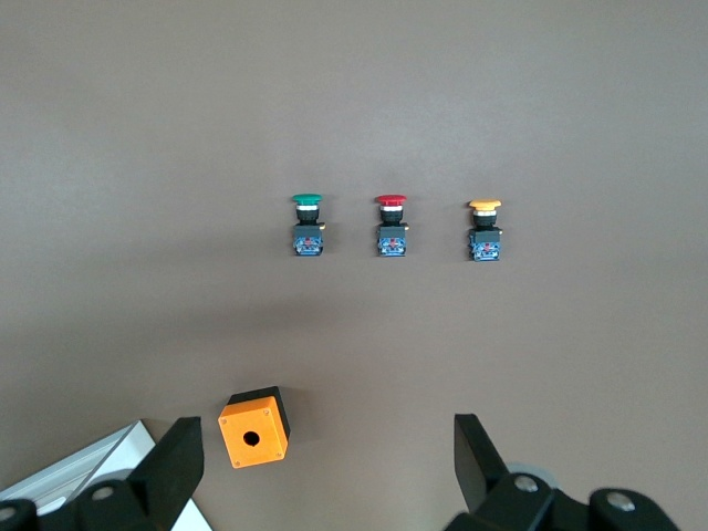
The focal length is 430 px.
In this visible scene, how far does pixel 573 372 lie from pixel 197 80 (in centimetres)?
64.5

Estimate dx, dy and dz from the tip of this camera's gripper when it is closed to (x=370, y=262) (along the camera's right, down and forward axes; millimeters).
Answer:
(29, -66, 416)

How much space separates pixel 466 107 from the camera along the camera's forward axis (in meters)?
0.542

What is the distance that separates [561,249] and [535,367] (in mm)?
172

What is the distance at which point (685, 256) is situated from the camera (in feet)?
1.892

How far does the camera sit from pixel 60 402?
2.025 feet

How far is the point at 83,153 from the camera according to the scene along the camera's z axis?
1.812 feet

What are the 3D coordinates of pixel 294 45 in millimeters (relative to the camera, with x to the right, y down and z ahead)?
(-77, -275, 528)

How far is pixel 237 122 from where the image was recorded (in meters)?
0.545

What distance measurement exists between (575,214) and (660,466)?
0.410 meters

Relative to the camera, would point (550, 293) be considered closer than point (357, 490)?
Yes

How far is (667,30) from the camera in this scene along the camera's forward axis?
52.4cm

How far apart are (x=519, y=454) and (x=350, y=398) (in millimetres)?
267

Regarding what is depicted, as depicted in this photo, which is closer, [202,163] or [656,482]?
[202,163]

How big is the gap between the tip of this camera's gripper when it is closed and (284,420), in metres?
0.473

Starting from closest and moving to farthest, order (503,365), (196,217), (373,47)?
(373,47)
(196,217)
(503,365)

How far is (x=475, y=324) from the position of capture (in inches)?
23.45

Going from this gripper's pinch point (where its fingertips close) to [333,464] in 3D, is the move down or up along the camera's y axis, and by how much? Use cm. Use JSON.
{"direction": "down", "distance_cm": 23.4}

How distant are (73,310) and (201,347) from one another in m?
0.185

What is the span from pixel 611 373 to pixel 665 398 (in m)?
0.092

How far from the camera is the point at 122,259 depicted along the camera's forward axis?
1.898 feet

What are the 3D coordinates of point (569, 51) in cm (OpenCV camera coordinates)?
(26.5, -26.9, 52.8)

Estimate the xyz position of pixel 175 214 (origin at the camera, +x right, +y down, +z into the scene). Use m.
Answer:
(-0.241, -0.071, 0.567)

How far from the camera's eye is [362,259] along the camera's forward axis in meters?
0.579

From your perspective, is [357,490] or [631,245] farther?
[357,490]

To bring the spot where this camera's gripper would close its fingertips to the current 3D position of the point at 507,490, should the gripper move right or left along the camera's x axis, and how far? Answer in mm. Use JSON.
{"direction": "right", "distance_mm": 47}

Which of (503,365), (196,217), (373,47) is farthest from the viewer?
(503,365)
